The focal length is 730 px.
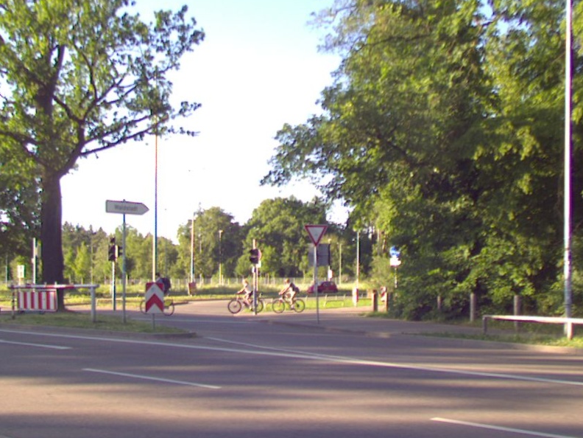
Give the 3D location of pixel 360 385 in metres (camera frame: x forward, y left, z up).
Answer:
(9.71, -0.90, -2.14)

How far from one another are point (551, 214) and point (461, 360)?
1237cm

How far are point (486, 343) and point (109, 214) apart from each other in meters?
9.98

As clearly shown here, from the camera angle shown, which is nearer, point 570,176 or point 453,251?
point 570,176

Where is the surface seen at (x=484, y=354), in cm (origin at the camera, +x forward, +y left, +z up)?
(1498, -386, -265)

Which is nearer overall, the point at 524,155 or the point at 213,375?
the point at 213,375

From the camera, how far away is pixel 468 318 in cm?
2447

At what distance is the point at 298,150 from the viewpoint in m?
24.2

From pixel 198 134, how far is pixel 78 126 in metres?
6.13

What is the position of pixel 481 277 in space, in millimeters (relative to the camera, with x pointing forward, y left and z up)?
(23740, -5973, -1830)

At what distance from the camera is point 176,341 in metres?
16.5

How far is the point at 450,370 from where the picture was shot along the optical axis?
1139cm

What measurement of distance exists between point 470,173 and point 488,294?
4127 mm

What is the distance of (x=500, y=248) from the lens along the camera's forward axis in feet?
76.9

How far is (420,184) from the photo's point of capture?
82.8ft

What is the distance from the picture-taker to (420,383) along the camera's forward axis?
9927mm

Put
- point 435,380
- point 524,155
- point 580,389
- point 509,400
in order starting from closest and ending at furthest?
point 509,400
point 580,389
point 435,380
point 524,155

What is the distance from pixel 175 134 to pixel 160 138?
1.35 metres

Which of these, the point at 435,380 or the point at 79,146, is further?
the point at 79,146

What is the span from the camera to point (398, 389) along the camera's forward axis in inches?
372

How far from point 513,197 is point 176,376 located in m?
14.9

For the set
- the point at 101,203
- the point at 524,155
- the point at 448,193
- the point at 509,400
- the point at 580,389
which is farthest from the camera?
the point at 448,193

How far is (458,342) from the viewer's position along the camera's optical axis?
17572 millimetres
